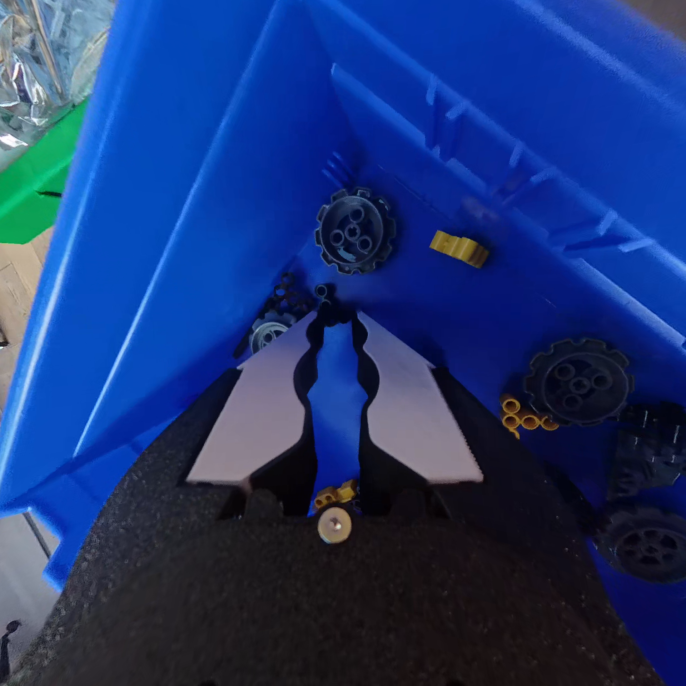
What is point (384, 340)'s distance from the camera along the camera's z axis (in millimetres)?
111

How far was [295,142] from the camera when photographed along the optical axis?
9.9 centimetres

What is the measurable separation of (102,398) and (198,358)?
0.044 metres

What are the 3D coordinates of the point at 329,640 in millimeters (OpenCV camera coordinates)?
(-2, 41, 40)

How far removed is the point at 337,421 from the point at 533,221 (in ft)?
0.452

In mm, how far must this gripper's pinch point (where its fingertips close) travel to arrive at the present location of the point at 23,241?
200

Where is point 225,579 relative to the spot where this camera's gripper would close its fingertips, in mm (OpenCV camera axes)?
(-19, 52, -107)

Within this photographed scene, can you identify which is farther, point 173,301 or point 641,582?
point 641,582

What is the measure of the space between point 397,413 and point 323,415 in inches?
4.15

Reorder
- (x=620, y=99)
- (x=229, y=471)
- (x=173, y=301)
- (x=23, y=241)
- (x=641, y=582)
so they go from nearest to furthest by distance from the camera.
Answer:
(x=620, y=99), (x=229, y=471), (x=173, y=301), (x=641, y=582), (x=23, y=241)

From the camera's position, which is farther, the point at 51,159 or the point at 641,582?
the point at 641,582

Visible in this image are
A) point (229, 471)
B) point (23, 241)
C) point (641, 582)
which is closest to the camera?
point (229, 471)

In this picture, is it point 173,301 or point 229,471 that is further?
point 173,301

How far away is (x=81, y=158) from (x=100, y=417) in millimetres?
107

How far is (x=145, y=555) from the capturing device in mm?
51

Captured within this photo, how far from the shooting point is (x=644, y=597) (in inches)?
5.82

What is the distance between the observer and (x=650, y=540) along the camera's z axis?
0.131 m

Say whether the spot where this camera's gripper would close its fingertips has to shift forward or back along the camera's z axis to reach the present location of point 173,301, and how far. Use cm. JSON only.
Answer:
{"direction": "back", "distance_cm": 4.3}

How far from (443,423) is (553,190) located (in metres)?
0.061

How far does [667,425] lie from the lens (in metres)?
0.114

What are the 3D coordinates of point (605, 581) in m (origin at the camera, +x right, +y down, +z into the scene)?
(0.138, 0.125, 0.151)

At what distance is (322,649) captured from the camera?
39mm

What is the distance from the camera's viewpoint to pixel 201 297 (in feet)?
0.393

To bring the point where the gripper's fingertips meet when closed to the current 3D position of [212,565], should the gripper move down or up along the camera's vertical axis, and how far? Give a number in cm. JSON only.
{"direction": "down", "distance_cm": 5.1}

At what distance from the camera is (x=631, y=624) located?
15.1 centimetres

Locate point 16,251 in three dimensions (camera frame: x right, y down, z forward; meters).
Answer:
(-1.351, -0.378, 1.191)
